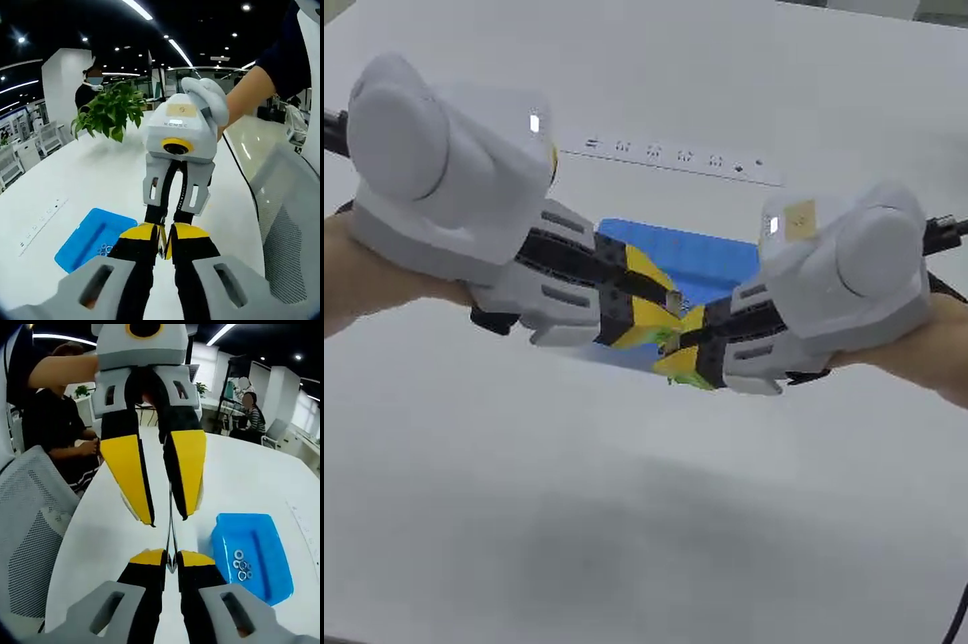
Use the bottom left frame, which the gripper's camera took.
[request] depth from camera for the washers @ (x=240, y=565)
(A) 63mm
(B) 296mm
(C) 177mm
(D) 106mm
[reply] (C) 177mm
[request] How far is the blue container @ (x=272, y=573) away from the washers @ (x=240, y=565)?
(A) 67mm
(B) 96mm
[reply] (A) 67mm
[request] Checking: how far is the surface at (x=252, y=381) from my camera right now?
(A) 5659mm
(B) 2591mm
[reply] (B) 2591mm
[request] Depth reading at the blue container @ (x=272, y=573)?
(A) 100mm
(B) 145mm
[reply] (B) 145mm
